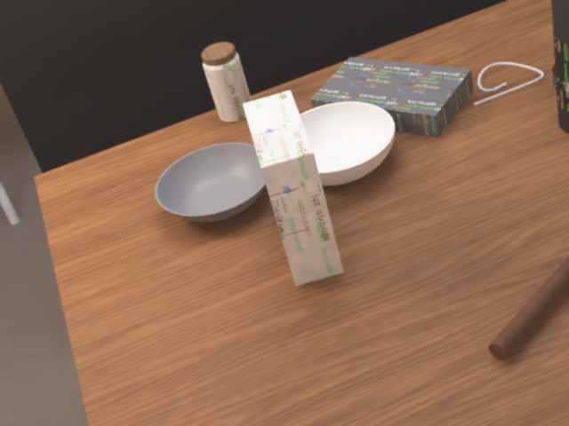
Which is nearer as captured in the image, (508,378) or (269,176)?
(508,378)

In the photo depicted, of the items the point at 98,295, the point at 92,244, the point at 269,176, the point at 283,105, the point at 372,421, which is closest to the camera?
the point at 372,421

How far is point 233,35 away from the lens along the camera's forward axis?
6.277ft

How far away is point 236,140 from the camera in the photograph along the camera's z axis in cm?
159.9

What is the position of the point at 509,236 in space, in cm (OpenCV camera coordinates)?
(29.9, 3.1, 126.0)

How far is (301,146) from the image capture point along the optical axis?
46.19 inches

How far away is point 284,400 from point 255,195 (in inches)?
14.45

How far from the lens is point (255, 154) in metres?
1.484

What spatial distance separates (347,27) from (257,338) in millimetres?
962

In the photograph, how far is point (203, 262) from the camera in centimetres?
136.2

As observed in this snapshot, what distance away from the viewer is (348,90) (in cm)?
156.2

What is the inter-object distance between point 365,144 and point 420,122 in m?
0.092

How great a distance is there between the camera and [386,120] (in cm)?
146.3

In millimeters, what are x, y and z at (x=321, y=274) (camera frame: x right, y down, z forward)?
(49, 83, 1272)

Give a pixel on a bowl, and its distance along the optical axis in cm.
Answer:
(348, 139), 151.0 cm

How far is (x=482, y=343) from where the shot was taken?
1.125 m

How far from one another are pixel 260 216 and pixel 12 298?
1.313 metres

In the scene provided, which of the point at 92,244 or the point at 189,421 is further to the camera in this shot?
the point at 92,244
